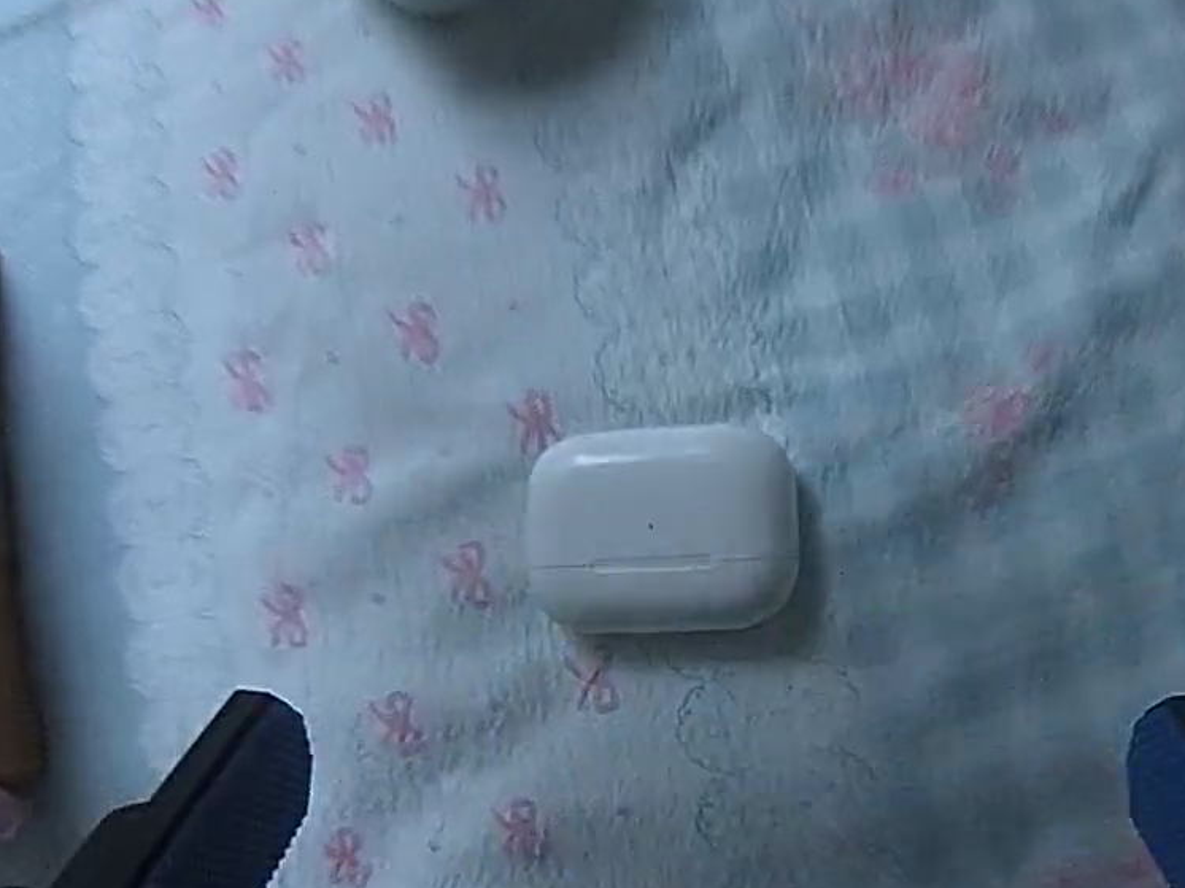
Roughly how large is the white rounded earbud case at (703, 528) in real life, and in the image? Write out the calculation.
True size ≈ 5.8 cm
Edges: (522, 536), (803, 525)
Size in the image = sqrt((803 - 522)^2 + (536 - 525)^2) = 281 px
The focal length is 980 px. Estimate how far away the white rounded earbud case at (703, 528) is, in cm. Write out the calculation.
Depth = focal length * true size / size in the image = 980 * 5.8 / 281 = 20.2 cm
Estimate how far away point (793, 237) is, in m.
0.22
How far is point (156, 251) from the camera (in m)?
0.23
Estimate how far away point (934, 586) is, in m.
0.20
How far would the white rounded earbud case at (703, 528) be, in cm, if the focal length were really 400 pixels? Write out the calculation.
Depth = focal length * true size / size in the image = 400 * 5.8 / 281 = 8.3 cm
